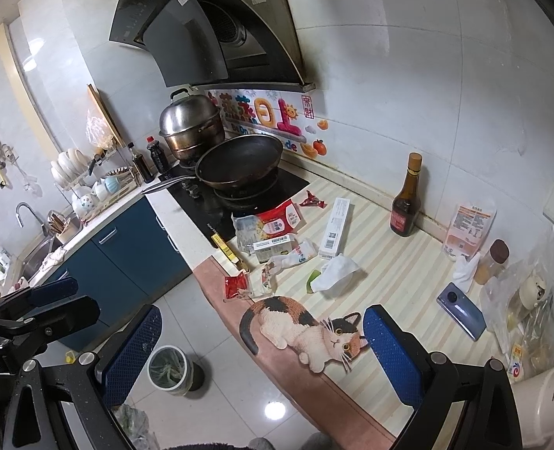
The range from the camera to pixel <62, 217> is 107 cm.
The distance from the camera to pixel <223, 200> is 85 cm.
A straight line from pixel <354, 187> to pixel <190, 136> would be 69 cm long.
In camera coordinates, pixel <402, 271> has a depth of 54 cm.
